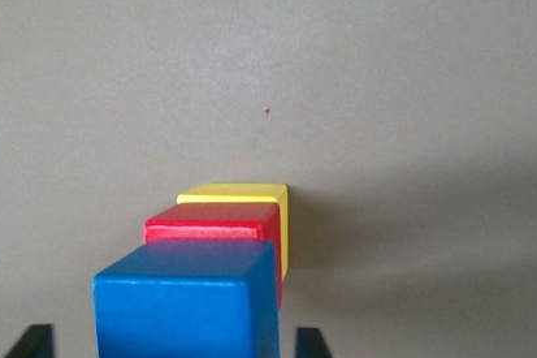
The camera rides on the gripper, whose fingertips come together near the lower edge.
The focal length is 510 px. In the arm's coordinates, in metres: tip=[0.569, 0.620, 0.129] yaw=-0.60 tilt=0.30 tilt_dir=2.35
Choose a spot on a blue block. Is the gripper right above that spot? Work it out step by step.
Blue block: pixel (185, 309)
Where the gripper would land: (179, 348)
Gap right in the picture ≈ 0.009 m
Gap up in the picture ≈ 0.021 m
Picture right, in the arm's axes = (cos(yaw), sin(yaw)) = (cos(-0.60), sin(-0.60)) = (0.825, -0.565)
Picture up, in the arm's axes = (-sin(yaw), cos(yaw)) = (0.565, 0.825)
Move = gap right · picture right + gap up · picture up = 0.009 · (0.825, -0.565) + 0.021 · (0.565, 0.825) = (0.019, 0.012) m
New position = tip + move = (0.569, 0.620) + (0.019, 0.012) = (0.588, 0.632) m
Distance to move = √(0.019² + 0.012²) = 0.022 m
Lined up (within 0.02 m)? 0.022 ≥ 0.02, so no
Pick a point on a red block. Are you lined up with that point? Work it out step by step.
Red block: pixel (193, 220)
Where the gripper would land: (179, 348)
Gap right in the picture ≈ -0.007 m, ignoring height (the point only appears right of the landing spot because of the viewpoint)
Gap up in the picture ≈ 0.037 m
Picture right, in the arm's axes = (cos(yaw), sin(yaw)) = (cos(-0.60), sin(-0.60)) = (0.825, -0.565)
Picture up, in the arm's axes = (-sin(yaw), cos(yaw)) = (0.565, 0.825)
Move = gap right · picture right + gap up · picture up = -0.007 · (0.825, -0.565) + 0.037 · (0.565, 0.825) = (0.015, 0.034) m
New position = tip + move = (0.569, 0.620) + (0.015, 0.034) = (0.584, 0.654) m
Distance to move = √(0.015² + 0.034²) = 0.037 m
Lined up (within 0.02 m)? 0.037 ≥ 0.02, so no
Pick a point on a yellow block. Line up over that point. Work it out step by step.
Yellow block: pixel (225, 192)
Where the gripper would land: (179, 348)
Gap right in the picture ≈ -0.011 m, ignoring height (the point only appears right of the landing spot because of the viewpoint)
Gap up in the picture ≈ 0.040 m
Picture right, in the arm's axes = (cos(yaw), sin(yaw)) = (cos(-0.60), sin(-0.60)) = (0.825, -0.565)
Picture up, in the arm's axes = (-sin(yaw), cos(yaw)) = (0.565, 0.825)
Move = gap right · picture right + gap up · picture up = -0.011 · (0.825, -0.565) + 0.040 · (0.565, 0.825) = (0.014, 0.039) m
New position = tip + move = (0.569, 0.620) + (0.014, 0.039) = (0.583, 0.659) m
Distance to move = √(0.014² + 0.039²) = 0.041 m
Lined up already (within 0.02 m)? 0.041 ≥ 0.02, so no
